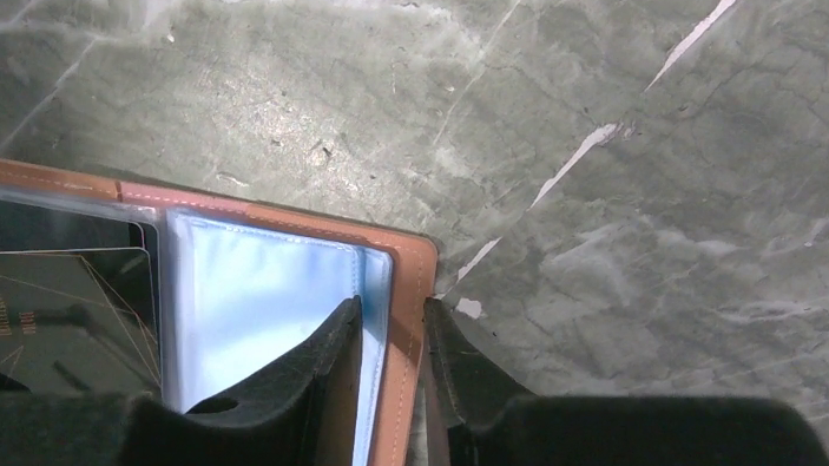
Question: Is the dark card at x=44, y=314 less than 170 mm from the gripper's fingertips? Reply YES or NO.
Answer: YES.

